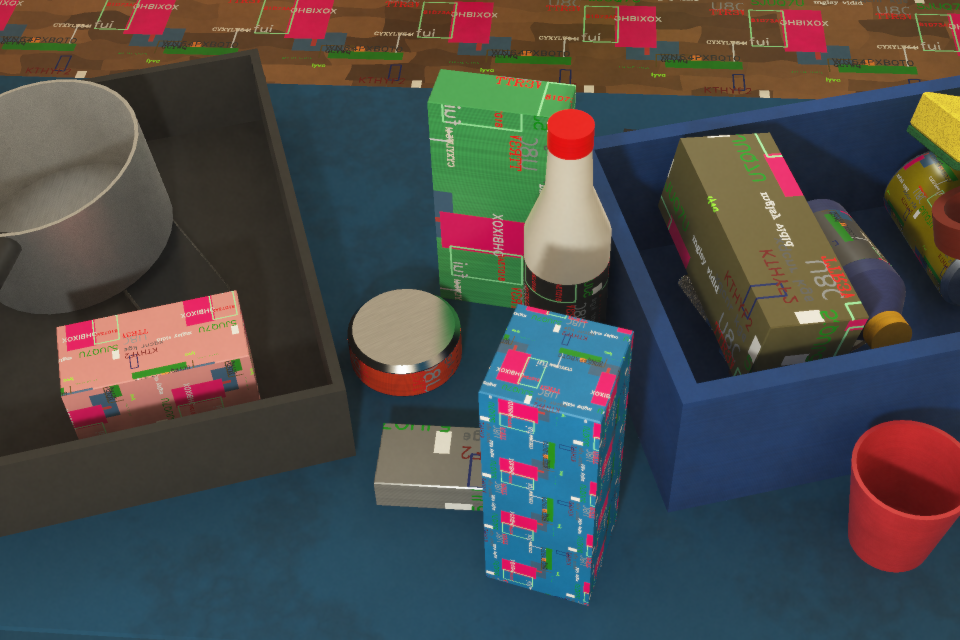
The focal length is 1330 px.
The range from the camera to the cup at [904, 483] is 898 millimetres.
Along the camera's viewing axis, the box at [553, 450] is 759 millimetres out.
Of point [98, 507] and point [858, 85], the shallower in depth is point [98, 507].
